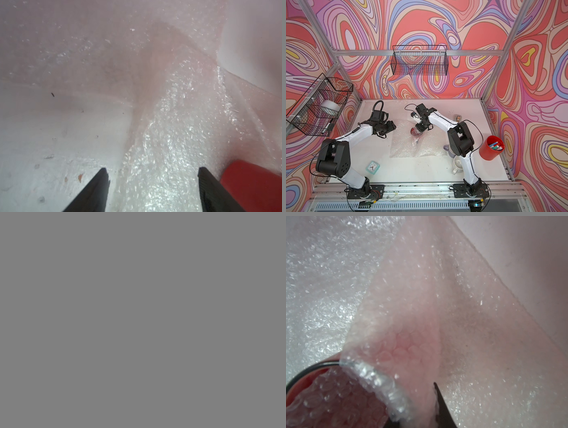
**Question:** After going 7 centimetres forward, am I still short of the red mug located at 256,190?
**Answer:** no

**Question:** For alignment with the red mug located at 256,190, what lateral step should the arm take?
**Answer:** right 12.5 centimetres

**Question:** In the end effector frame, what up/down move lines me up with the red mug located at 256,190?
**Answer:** down 7.5 centimetres

